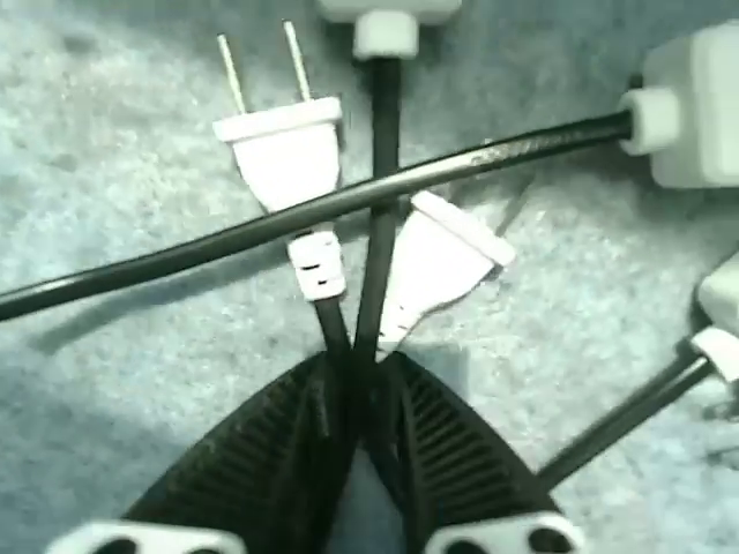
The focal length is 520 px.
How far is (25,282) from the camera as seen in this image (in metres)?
0.11

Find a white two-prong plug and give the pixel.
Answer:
(283,132)

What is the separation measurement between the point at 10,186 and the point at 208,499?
7.3cm

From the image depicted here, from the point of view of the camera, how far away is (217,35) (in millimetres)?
99

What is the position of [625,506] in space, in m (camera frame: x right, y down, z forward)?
(0.056, 0.053, 0.122)

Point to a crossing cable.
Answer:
(485, 154)

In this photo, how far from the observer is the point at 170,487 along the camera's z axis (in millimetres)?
87

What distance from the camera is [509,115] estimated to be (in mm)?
104

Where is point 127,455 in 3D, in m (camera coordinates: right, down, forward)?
(-0.057, 0.040, 0.116)

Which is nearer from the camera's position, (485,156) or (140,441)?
(485,156)

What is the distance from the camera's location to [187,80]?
3.90 inches

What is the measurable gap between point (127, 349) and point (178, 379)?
1.2cm

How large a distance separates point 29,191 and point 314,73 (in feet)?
0.20

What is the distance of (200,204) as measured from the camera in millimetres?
105

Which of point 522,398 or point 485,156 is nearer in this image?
point 485,156

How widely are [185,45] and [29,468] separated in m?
0.10

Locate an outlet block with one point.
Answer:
(392,15)

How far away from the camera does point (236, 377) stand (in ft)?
0.37

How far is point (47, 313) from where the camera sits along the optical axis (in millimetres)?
109
